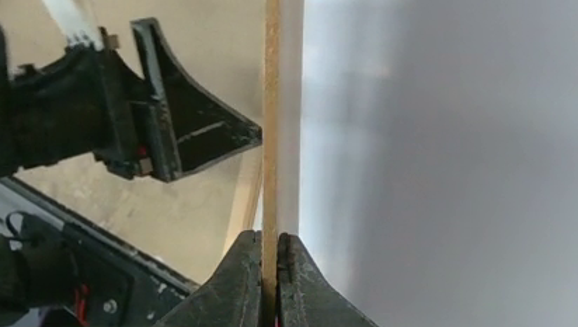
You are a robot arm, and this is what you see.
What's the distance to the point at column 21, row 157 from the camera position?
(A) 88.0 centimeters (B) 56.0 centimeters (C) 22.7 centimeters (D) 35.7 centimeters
D
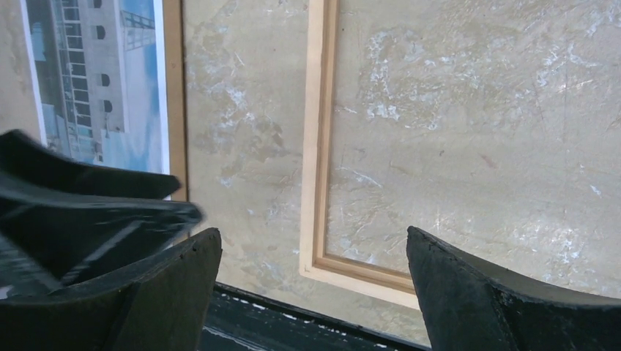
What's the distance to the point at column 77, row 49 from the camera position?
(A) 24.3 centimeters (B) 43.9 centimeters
B
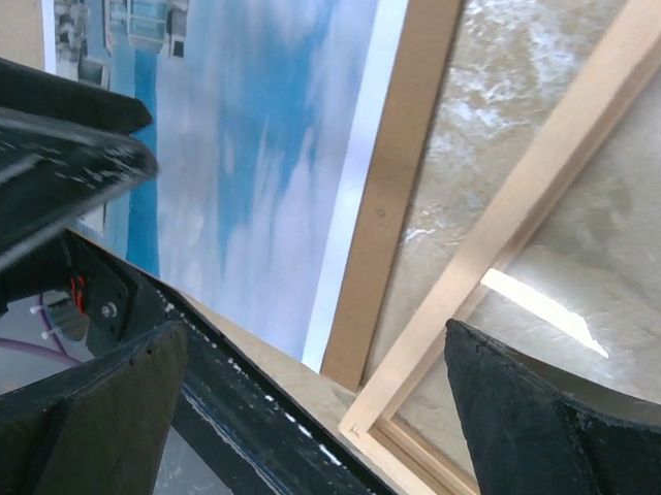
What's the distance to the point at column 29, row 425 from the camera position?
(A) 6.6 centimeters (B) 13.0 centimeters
A
